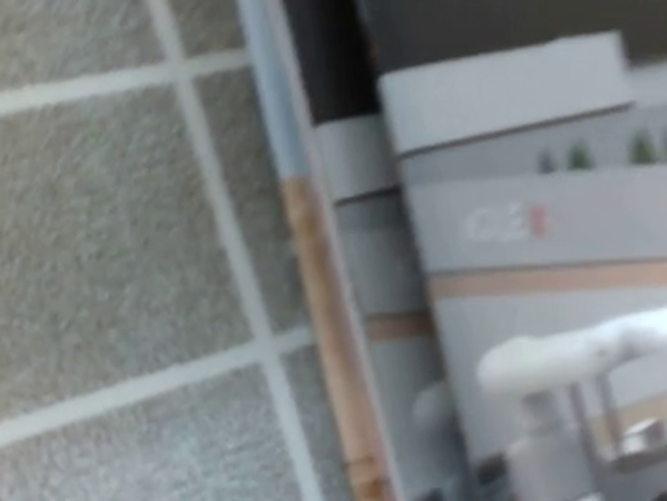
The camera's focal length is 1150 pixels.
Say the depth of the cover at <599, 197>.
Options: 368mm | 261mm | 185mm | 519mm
185mm

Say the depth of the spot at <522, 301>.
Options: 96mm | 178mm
178mm

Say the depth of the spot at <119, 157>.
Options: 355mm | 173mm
173mm

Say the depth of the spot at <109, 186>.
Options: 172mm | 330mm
172mm

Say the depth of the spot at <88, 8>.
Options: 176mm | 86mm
176mm

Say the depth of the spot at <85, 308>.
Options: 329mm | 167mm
167mm

